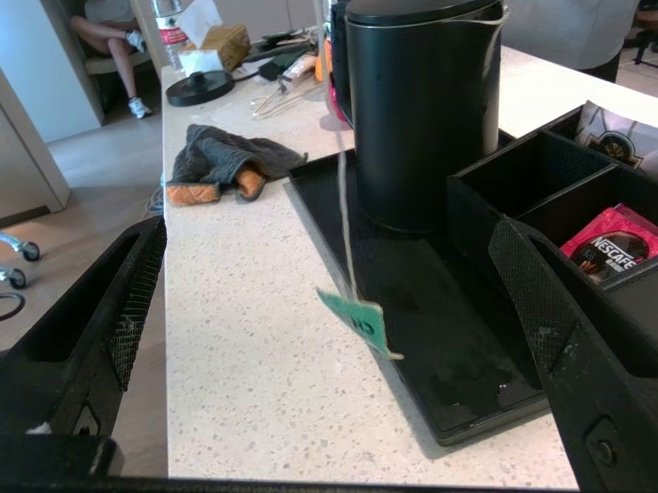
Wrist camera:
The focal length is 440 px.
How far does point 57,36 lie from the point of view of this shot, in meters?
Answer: 3.067 m
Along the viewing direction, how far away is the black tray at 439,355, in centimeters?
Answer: 31.0 cm
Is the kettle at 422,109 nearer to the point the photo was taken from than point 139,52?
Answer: yes
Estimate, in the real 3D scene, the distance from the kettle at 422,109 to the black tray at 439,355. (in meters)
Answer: 0.185 m
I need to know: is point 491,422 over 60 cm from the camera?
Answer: no
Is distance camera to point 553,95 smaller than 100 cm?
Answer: yes
